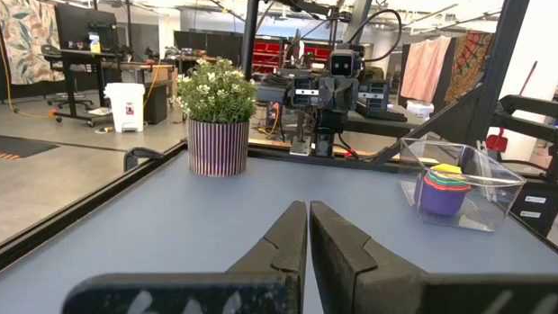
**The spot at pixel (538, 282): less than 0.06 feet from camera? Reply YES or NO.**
NO

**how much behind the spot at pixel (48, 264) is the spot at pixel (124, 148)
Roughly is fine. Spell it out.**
ten feet

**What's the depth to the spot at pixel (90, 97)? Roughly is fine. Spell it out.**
sixteen feet

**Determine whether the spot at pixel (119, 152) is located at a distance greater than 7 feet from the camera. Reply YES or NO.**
YES

